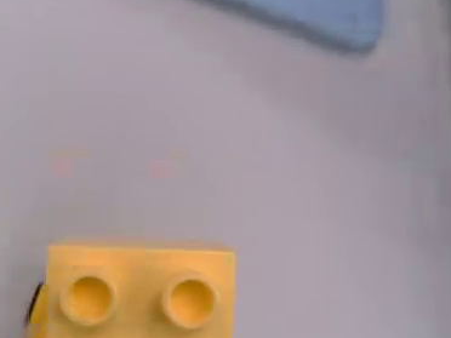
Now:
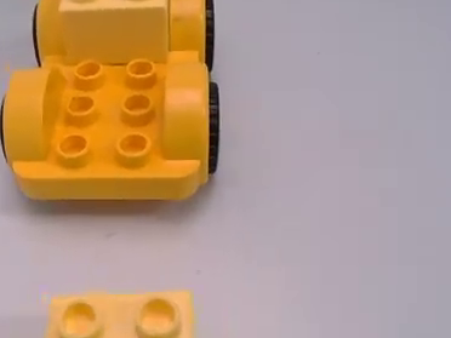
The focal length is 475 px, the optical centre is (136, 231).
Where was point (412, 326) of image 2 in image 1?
out of view
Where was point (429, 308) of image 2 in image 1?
out of view
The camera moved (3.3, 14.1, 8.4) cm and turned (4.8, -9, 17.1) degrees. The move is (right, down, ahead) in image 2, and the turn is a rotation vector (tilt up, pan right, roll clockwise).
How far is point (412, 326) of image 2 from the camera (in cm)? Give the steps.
Match in image 1: out of view, so can't triangulate
Estimated depth ≈ 11.5 cm
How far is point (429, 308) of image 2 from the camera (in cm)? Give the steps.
Match in image 1: out of view, so can't triangulate
Estimated depth ≈ 11.8 cm
